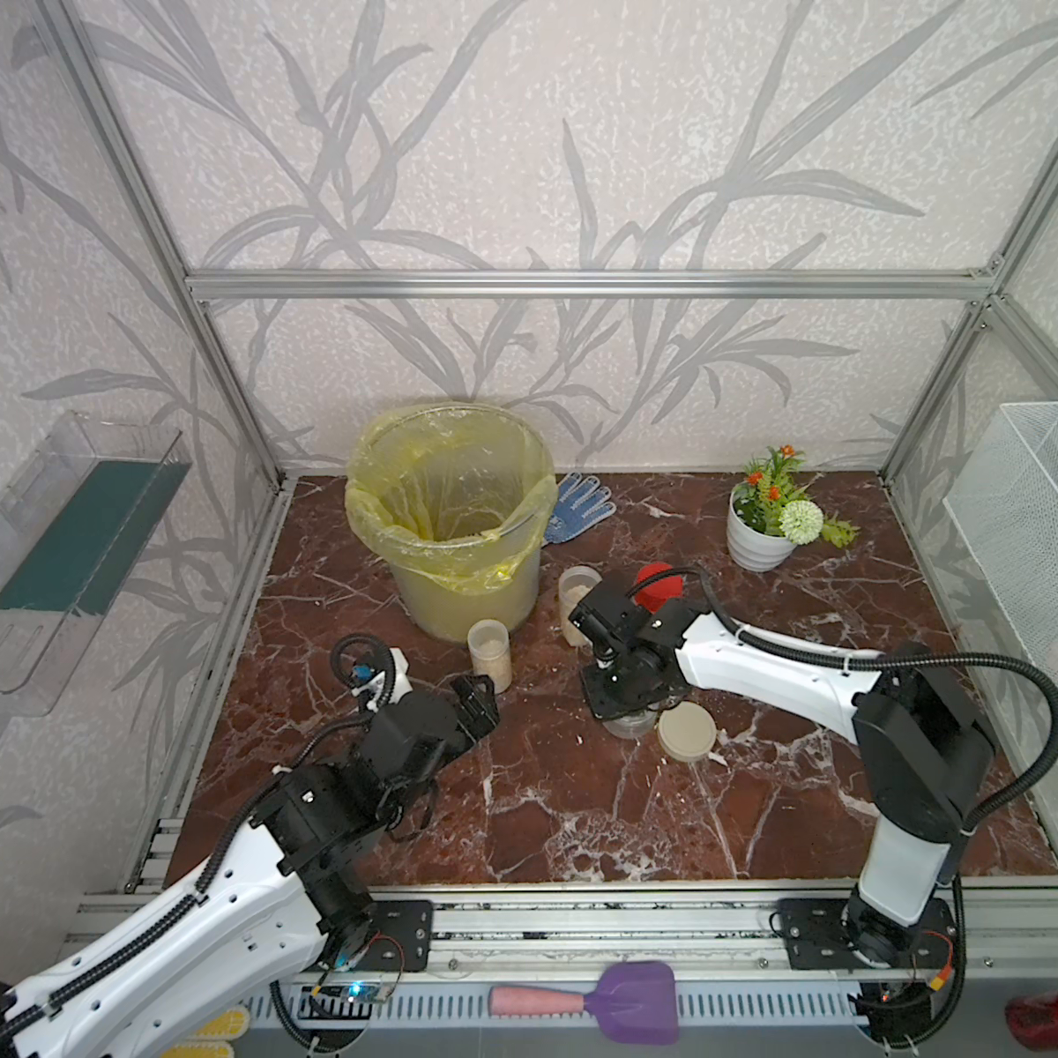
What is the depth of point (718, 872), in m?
0.800
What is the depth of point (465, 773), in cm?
87.9
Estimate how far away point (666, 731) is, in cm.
89.6
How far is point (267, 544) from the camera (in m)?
1.161
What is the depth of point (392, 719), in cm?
55.6
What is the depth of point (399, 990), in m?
0.718
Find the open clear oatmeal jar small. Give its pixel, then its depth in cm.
(490, 637), 88.3 cm
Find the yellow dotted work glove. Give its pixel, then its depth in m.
(234, 1023), 0.696 m
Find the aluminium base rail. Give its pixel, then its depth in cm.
(364, 933), 66.9 cm
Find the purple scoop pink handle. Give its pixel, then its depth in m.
(627, 997), 0.705 m
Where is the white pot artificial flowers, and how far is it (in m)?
(768, 511), 0.983 m
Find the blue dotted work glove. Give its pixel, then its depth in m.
(583, 502), 1.185 m
